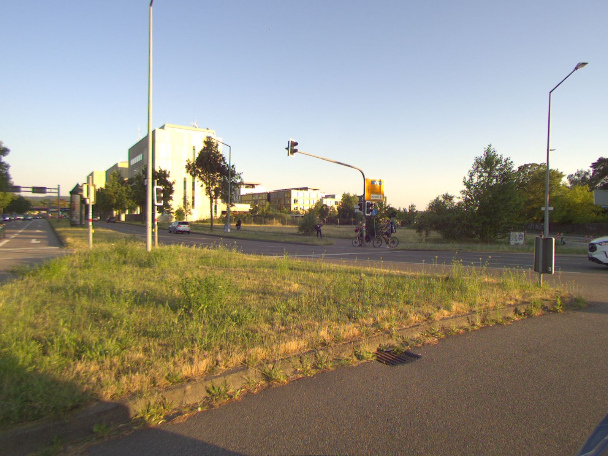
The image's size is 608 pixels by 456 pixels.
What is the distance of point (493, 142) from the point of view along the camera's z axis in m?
30.1

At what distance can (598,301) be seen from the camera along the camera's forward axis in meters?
7.23

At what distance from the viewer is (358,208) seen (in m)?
27.0

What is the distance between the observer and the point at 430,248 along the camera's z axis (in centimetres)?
2296

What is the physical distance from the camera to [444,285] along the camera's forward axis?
304 inches

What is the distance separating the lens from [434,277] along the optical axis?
834 centimetres

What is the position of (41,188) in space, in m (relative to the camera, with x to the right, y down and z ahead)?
(-50.23, -7.30, 74.20)

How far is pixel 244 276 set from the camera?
8666mm

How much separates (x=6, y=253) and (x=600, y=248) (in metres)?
24.4

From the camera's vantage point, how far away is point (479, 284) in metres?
7.19

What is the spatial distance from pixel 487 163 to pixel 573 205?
4759 centimetres

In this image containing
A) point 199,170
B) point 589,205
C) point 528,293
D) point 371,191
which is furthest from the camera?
point 589,205

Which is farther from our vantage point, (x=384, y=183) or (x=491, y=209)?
(x=491, y=209)

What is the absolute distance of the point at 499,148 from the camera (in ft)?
99.8

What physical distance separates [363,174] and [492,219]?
40.0 ft

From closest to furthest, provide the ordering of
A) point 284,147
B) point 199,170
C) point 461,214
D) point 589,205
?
point 284,147
point 461,214
point 199,170
point 589,205

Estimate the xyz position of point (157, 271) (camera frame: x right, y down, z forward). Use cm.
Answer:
(-354, 101, 927)

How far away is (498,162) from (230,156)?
26806 millimetres

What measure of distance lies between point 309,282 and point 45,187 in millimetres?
83555

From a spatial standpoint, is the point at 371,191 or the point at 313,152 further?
the point at 371,191

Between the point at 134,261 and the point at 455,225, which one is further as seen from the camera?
the point at 455,225

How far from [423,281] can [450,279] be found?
84 cm

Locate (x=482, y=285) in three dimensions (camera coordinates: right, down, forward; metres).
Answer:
(3.71, 1.15, 7.70)
